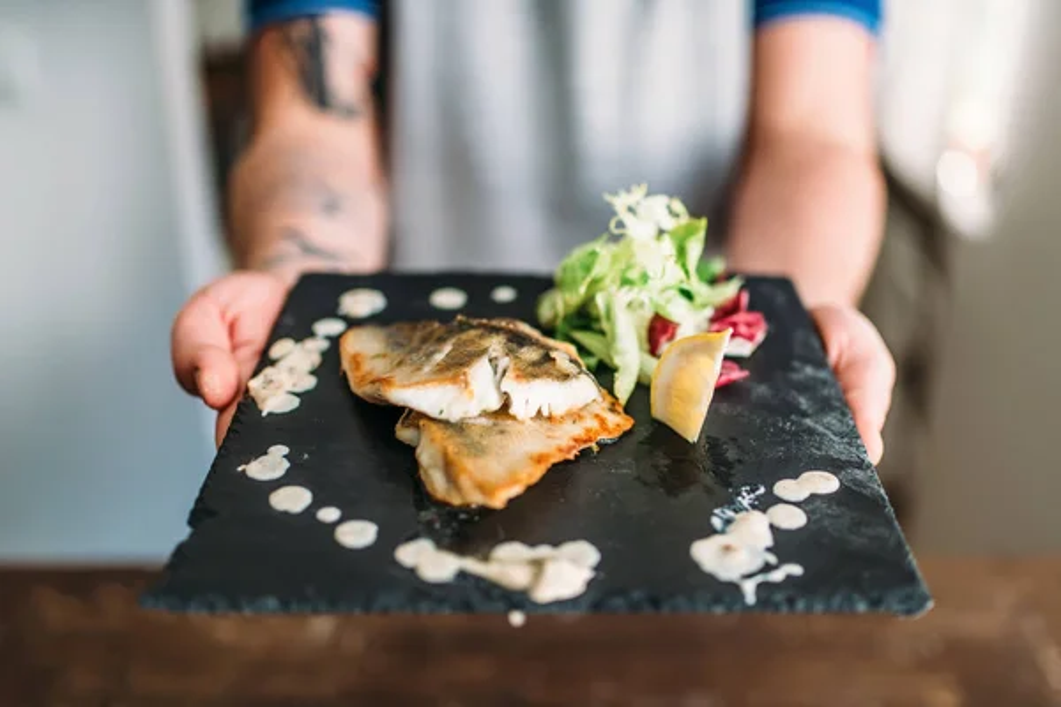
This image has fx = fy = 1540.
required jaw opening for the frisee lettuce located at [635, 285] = 8 cm.
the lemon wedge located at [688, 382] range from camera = 64 cm.
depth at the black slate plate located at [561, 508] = 60 cm.
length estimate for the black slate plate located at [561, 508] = 27 cm.
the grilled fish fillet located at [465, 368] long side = 11 cm.
